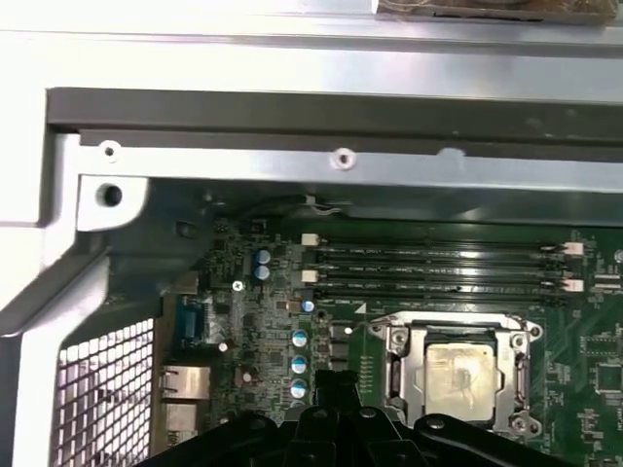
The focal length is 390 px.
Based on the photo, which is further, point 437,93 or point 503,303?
point 437,93

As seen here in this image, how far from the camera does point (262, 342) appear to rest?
226 millimetres

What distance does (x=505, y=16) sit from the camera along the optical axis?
0.257m

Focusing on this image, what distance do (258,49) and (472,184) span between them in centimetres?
22.6

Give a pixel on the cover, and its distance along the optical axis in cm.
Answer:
(404, 360), 22.0 cm

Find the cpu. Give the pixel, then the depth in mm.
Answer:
[465, 375], 217 mm

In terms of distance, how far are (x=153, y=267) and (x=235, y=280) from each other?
0.094 metres

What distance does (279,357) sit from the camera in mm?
225

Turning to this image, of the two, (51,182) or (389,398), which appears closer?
(51,182)

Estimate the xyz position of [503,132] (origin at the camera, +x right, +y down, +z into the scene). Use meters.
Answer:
(0.041, -0.022, 0.081)

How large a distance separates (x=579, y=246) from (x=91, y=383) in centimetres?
24.3

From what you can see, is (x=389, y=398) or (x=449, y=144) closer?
(x=449, y=144)

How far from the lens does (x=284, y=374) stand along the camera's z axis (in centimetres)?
22.5

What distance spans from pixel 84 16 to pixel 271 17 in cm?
12.7

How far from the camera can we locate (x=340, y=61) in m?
0.262

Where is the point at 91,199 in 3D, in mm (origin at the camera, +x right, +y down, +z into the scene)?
(-47, -8, 83)

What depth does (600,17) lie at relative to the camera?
0.831ft

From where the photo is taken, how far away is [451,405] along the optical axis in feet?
0.711

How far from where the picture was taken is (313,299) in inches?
8.85
